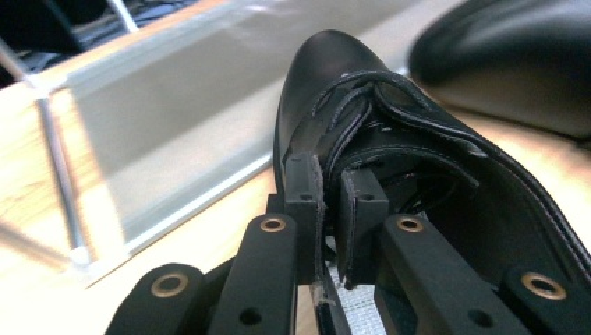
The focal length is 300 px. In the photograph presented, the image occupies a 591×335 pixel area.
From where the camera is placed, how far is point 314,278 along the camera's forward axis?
8.6 centimetres

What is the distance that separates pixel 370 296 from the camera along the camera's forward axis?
17.5 centimetres

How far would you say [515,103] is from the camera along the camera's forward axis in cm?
21.3

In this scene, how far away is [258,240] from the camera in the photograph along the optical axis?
0.069 m

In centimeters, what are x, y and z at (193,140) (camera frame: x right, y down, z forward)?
(-9.2, -2.5, 27.1)

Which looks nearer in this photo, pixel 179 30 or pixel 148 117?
pixel 148 117

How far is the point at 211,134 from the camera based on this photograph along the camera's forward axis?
272mm

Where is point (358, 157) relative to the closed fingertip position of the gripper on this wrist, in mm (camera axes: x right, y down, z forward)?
(11, -11, -16)

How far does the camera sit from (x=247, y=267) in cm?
6.1

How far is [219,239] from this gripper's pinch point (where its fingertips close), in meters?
0.126

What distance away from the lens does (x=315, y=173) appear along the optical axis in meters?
0.092

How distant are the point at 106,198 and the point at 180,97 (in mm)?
121

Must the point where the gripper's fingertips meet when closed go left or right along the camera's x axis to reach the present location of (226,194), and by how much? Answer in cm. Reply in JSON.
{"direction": "left", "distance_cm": 6.3}

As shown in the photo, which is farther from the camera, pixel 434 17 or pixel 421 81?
pixel 434 17

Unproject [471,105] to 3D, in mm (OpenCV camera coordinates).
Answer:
(134, -47, 228)

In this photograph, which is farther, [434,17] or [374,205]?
[434,17]

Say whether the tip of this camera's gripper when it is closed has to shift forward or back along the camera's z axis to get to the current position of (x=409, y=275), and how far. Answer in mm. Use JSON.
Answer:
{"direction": "back", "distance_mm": 53}

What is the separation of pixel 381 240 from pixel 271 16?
370 mm

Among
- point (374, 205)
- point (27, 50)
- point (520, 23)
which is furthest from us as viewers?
point (27, 50)

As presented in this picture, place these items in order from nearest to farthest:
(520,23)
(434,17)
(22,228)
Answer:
(520,23), (22,228), (434,17)

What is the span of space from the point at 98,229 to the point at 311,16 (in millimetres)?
317

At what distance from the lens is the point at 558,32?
18.0 cm

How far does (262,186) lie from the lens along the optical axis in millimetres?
234

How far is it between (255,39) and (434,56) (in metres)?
0.212

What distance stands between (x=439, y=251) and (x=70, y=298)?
239 millimetres

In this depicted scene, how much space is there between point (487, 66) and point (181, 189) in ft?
0.782

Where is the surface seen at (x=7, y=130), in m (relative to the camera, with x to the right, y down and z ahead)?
(-0.302, -0.039, 0.315)
